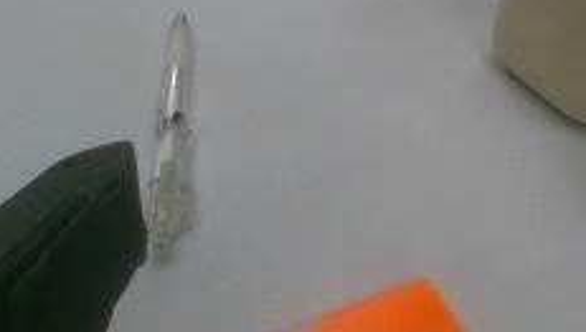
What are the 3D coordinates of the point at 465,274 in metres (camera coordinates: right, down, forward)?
(0.059, 0.037, 0.187)

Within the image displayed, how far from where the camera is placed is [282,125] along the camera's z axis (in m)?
0.237

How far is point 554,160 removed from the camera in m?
0.225

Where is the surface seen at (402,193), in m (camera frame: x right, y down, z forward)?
(0.042, 0.011, 0.212)

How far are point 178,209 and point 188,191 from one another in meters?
0.010

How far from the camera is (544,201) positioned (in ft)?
0.689

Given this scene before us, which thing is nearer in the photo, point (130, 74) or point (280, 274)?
point (280, 274)

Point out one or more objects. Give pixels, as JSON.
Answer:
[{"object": "clear pen", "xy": [173, 130]}]

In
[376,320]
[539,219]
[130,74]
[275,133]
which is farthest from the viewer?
[130,74]

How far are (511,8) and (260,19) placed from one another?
0.426 ft

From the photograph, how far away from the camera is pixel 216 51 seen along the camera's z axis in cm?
27.4

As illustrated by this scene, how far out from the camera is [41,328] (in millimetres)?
67

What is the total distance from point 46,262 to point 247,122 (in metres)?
0.173

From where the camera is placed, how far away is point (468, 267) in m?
0.190

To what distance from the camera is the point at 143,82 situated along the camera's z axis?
0.838ft

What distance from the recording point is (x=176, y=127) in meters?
0.222

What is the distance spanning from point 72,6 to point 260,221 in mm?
181
